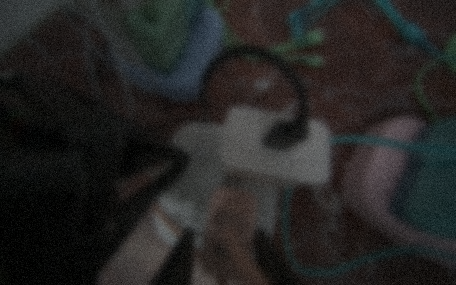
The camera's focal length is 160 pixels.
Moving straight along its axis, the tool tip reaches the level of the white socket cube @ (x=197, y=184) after 0.038 m.
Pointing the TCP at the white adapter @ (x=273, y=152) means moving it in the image up.
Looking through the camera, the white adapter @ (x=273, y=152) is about 0.073 m away.
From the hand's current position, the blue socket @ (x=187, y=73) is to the left.
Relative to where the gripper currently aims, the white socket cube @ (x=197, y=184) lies 0.018 m to the left and 0.003 m up.
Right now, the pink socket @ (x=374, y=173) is 0.141 m from the gripper tips.
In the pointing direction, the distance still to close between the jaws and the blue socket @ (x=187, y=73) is 0.103 m.
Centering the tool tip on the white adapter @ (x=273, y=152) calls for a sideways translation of 0.024 m to the right.
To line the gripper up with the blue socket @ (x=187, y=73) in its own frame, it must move 0.073 m up.
